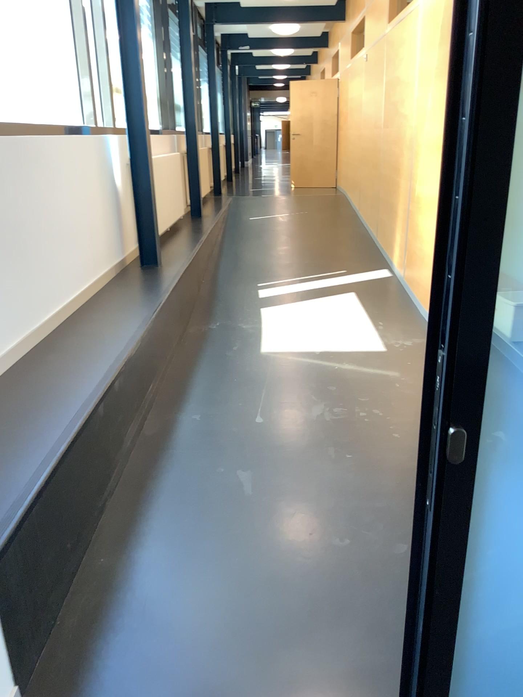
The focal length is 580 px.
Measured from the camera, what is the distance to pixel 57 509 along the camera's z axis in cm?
193

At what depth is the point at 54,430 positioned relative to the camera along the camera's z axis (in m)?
2.17

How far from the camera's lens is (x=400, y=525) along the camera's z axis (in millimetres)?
2357

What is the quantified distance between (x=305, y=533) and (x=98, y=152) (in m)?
3.18

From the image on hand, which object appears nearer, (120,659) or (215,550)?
(120,659)

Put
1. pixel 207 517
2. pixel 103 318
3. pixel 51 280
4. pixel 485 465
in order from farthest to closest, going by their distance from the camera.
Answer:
pixel 103 318
pixel 51 280
pixel 207 517
pixel 485 465

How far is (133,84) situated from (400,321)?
2.85 meters

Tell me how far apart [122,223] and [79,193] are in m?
0.96

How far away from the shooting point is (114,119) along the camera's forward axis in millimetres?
4500

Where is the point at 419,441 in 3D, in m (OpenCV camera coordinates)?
(0.31, 0.19, 1.12)

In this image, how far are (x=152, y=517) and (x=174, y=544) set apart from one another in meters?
0.21

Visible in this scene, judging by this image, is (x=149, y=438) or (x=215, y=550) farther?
(x=149, y=438)

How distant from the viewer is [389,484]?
2643mm

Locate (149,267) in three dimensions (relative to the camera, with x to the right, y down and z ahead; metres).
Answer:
(-0.93, -0.62, 4.85)

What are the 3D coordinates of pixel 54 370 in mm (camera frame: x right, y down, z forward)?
(-967, 138, 2717)

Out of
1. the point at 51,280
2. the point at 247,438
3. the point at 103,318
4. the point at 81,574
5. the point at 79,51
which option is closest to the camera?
the point at 81,574

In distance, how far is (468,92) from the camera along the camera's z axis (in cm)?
85

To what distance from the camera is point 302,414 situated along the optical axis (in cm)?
332

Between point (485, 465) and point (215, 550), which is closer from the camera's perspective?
point (485, 465)

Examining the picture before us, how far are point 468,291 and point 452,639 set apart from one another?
75 cm

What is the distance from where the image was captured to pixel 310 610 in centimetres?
195

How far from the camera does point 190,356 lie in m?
4.18

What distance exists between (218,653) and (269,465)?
1.10 meters
